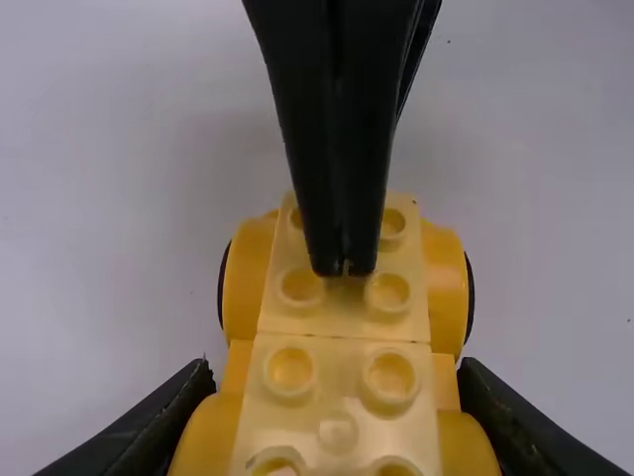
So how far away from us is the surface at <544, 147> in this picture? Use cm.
Roughly 16.4 cm from the viewpoint.

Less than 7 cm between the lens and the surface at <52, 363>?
No.

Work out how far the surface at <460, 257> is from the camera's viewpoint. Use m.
It's roughly 0.089 m from the lens.

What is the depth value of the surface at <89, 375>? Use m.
It's about 0.105 m away.

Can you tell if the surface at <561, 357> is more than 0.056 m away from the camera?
Yes.

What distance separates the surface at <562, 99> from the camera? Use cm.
That's 18.6 cm.

